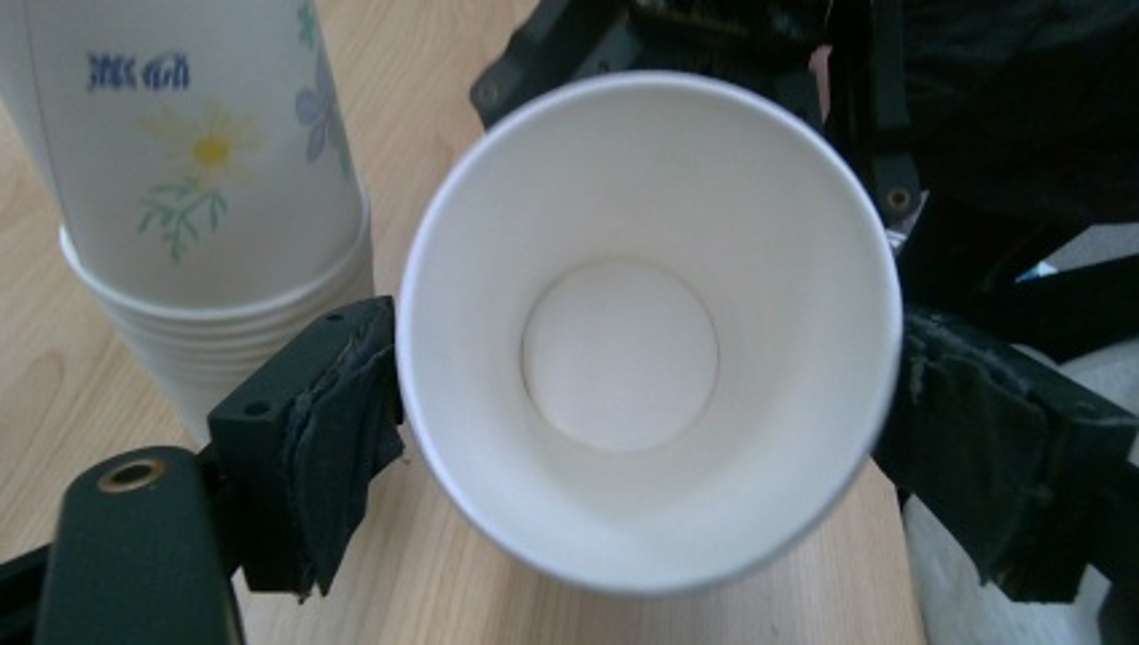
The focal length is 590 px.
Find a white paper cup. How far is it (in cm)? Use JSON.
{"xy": [651, 331], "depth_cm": 11.4}
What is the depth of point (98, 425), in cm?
20.6
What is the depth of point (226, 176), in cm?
11.6
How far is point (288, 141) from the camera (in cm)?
12.1
